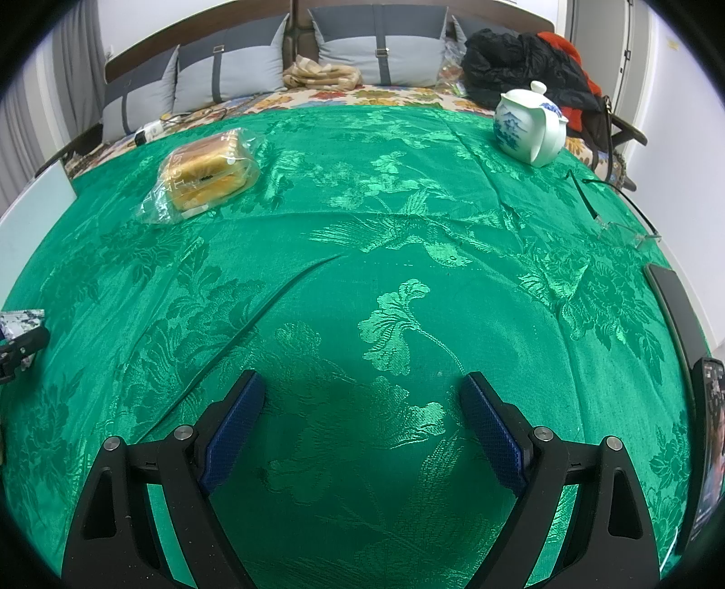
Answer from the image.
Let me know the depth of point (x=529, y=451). 6.1 cm
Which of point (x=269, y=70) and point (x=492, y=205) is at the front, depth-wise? point (x=492, y=205)
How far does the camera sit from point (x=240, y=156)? 18.7 cm
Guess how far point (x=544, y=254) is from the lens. 16.5 cm
